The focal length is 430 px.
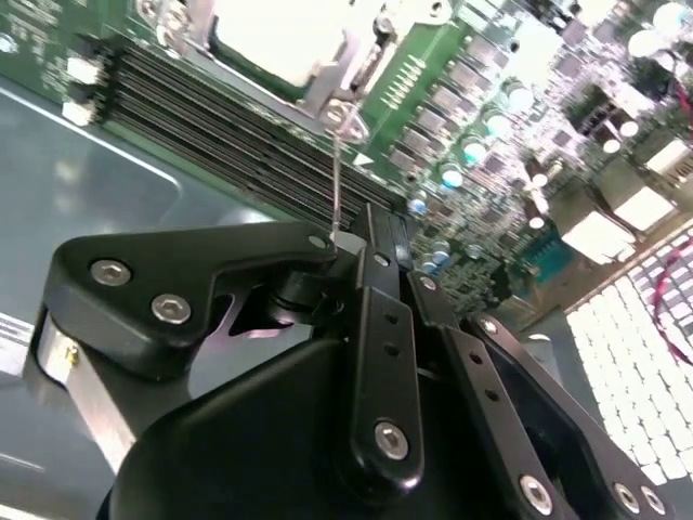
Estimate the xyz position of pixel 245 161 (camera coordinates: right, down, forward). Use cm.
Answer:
(-4.6, -4.5, 20.0)

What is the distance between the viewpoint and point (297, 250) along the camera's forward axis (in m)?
0.103

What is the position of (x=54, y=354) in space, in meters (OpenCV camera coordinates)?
(-0.050, 0.017, 0.073)

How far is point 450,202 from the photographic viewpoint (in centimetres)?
20.2

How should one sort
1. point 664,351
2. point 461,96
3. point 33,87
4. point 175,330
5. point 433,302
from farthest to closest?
point 33,87
point 461,96
point 664,351
point 433,302
point 175,330

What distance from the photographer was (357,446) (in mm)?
59

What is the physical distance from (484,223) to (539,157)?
0.129ft

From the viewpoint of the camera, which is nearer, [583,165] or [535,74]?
[535,74]

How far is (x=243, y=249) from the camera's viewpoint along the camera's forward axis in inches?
3.70

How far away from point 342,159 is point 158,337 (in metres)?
0.144

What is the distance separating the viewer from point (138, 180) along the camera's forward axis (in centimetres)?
19.4

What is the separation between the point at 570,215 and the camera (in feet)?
0.581

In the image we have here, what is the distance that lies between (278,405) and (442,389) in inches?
1.45

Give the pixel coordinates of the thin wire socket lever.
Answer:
(338, 173)

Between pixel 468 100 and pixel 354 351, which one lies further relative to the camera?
pixel 468 100

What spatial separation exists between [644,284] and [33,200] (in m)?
0.275

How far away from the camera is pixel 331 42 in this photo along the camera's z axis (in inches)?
6.22

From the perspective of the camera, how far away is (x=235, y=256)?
3.58 inches
